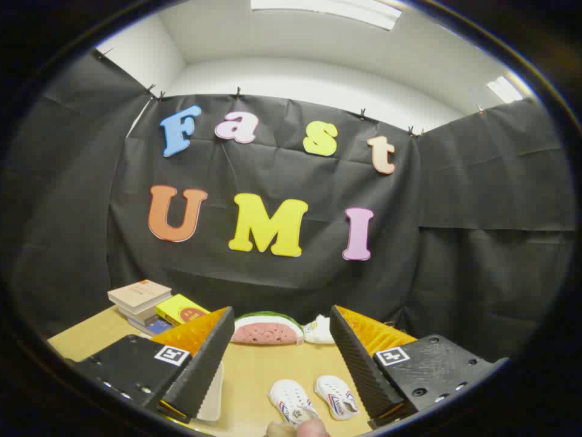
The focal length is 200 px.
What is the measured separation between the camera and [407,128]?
3.687 ft

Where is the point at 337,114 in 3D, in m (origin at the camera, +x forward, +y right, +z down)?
(1.064, 0.303, -0.769)

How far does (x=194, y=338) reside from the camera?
0.084 metres

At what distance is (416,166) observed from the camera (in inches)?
41.92

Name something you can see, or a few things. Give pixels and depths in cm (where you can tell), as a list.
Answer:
- watermelon-slice toy (267,329): 57.3 cm
- tabletop (259,376)

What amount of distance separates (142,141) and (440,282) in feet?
6.405

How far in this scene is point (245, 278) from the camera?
89.7 centimetres

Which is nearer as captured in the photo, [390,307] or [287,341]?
[287,341]

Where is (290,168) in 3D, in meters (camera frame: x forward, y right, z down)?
(0.981, -0.001, -0.296)

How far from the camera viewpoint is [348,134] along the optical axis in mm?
1058

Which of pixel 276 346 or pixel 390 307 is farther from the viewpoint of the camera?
pixel 390 307

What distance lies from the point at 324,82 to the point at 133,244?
175.2cm

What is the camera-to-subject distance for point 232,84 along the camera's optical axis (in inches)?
39.72

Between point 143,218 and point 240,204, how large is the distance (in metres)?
0.569

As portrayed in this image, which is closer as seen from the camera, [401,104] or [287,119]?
[287,119]

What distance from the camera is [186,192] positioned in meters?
0.921

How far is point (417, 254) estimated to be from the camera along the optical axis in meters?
0.979

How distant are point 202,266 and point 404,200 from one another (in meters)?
1.199
